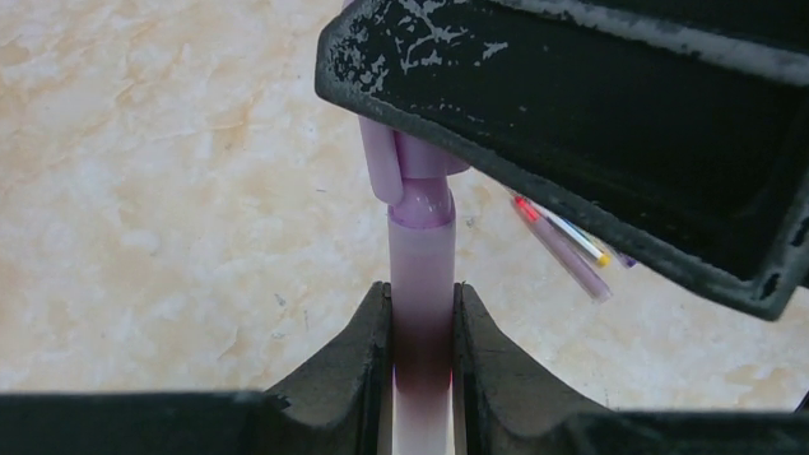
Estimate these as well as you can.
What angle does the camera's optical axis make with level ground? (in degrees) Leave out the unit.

66

